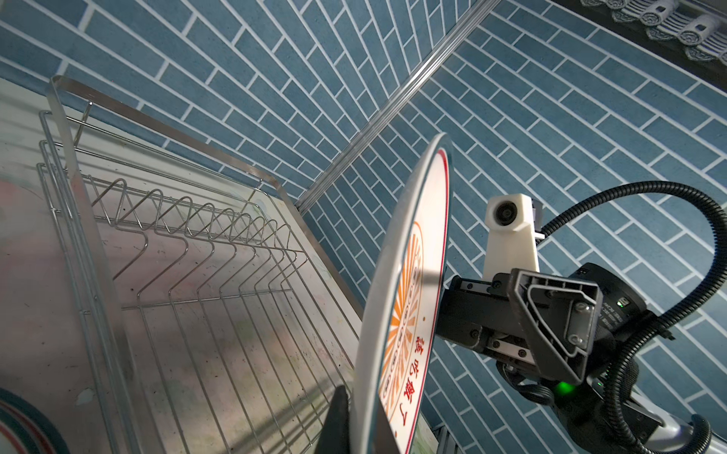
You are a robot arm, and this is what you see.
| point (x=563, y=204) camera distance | 57.9 centimeters |
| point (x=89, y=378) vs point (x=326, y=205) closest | point (x=89, y=378) |
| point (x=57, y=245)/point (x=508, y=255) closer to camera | point (x=508, y=255) |
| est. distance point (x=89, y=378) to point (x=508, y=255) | 35.5 centimeters |
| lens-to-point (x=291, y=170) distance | 74.8 centimeters |
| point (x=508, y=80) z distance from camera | 65.7 centimeters |
